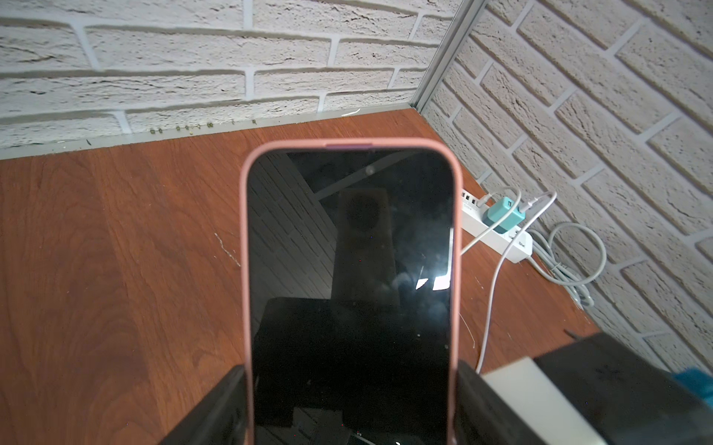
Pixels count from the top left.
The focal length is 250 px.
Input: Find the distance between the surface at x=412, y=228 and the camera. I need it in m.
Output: 0.079
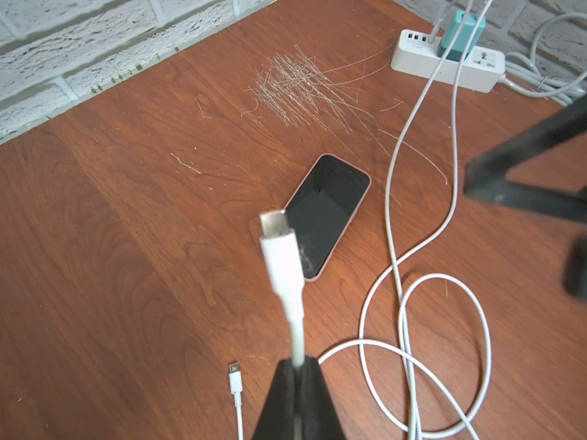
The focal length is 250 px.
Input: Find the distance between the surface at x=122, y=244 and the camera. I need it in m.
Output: 0.278
